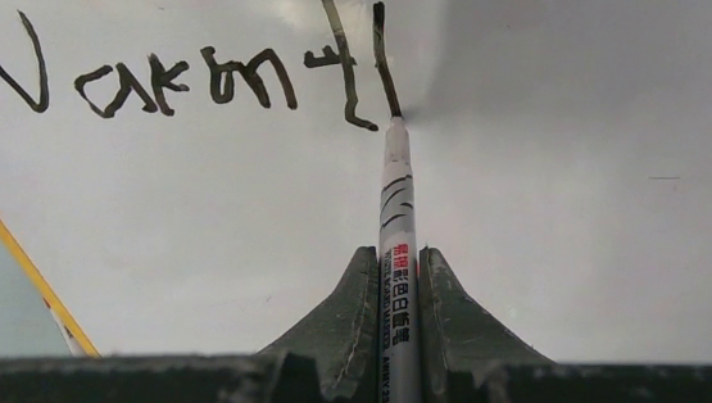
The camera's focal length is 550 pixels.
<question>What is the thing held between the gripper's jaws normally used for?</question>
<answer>Writing or drawing on whiteboards</answer>
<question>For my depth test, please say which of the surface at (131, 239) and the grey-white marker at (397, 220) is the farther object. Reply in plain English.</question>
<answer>In this photo, of the surface at (131, 239) and the grey-white marker at (397, 220), the more distant one is the surface at (131, 239).</answer>
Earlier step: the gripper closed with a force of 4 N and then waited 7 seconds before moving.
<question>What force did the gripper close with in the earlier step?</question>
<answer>It closed with a force of 4 N.</answer>
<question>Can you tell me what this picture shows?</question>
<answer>A gripper holds a marker against a white surface where black letters have been written.</answer>
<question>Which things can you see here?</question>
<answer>A whiteboard with black handwriting, a marker, dark gripper jaws and a yellow edge at the lower left.</answer>
